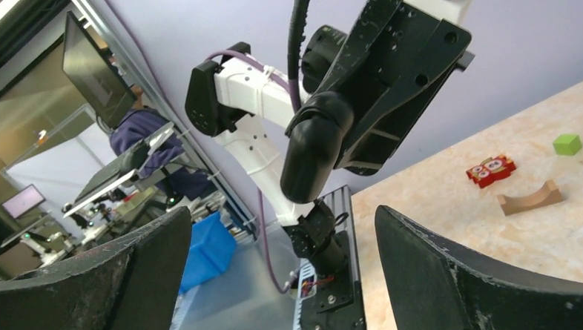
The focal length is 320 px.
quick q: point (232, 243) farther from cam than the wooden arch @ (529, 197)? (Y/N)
Y
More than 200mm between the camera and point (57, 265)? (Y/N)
N
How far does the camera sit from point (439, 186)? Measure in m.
The camera is 0.650m from point (439, 186).
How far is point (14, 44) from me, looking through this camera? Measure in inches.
About 134.2in.
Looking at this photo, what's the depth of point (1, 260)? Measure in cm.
About 380.5cm from the camera.
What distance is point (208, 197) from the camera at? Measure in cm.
I'd say 139.1cm.
